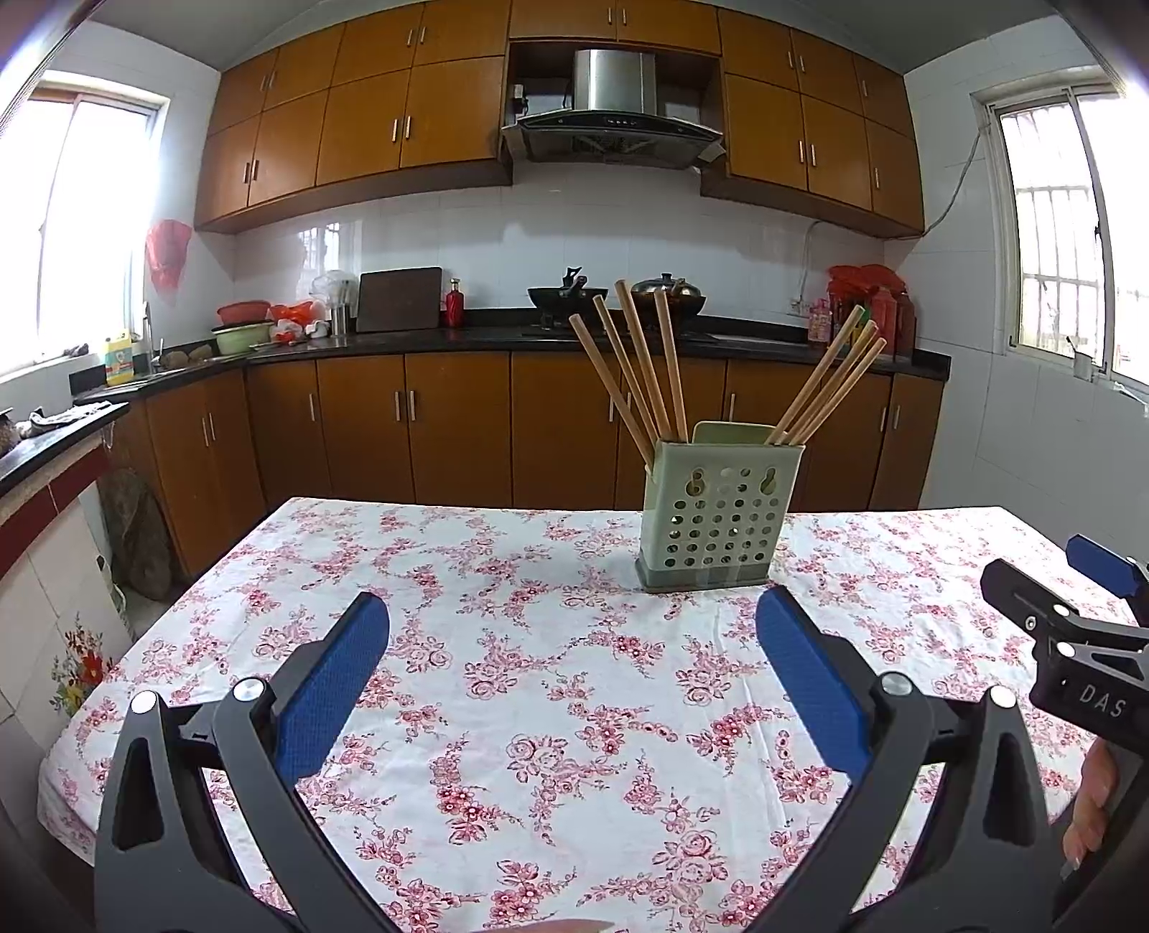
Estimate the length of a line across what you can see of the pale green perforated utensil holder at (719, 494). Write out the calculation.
True size ≈ 15.6 cm
Edges: (709, 588), (729, 422)
Size in pixels = √((729 - 709)² + (588 - 422)²) = 167 px
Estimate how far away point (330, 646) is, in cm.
8.5
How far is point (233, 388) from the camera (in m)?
1.374
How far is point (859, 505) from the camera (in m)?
1.694
